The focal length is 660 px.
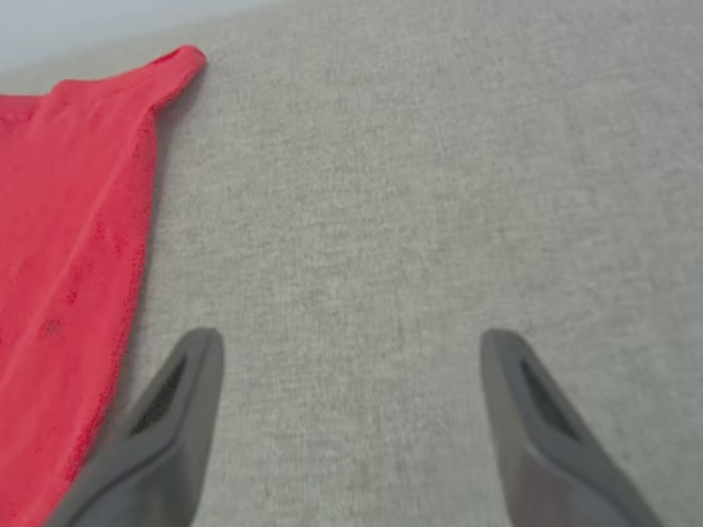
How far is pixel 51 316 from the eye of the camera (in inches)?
9.38

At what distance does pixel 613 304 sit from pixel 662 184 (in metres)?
0.051

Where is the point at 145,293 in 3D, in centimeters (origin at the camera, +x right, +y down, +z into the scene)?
(-7.4, 1.1, 23.6)

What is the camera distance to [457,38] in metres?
0.297

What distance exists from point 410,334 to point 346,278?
3.2cm

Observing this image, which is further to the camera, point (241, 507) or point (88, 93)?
point (88, 93)

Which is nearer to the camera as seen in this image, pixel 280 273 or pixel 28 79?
pixel 280 273

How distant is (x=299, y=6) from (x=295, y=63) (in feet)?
0.211

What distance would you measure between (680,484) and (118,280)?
0.626 ft

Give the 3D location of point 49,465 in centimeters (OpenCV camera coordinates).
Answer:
(-9.4, 6.3, 19.8)

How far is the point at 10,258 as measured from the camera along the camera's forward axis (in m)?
0.267

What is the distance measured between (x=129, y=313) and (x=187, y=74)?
0.135 m

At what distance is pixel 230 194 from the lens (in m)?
0.260

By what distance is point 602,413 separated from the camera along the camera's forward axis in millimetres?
174

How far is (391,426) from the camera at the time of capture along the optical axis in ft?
0.601

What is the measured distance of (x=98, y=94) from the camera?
326 millimetres

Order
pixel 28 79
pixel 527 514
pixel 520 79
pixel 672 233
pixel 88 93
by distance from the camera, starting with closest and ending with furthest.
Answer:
pixel 527 514 → pixel 672 233 → pixel 520 79 → pixel 88 93 → pixel 28 79

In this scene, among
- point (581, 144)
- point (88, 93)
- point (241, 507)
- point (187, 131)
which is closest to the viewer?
point (241, 507)

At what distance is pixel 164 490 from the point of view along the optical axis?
0.255ft

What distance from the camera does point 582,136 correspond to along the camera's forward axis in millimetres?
238

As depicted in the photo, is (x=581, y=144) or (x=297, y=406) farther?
(x=581, y=144)

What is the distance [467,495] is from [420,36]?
21.2cm

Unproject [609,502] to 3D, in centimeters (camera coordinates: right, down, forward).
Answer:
(3.0, 2.8, 7.5)
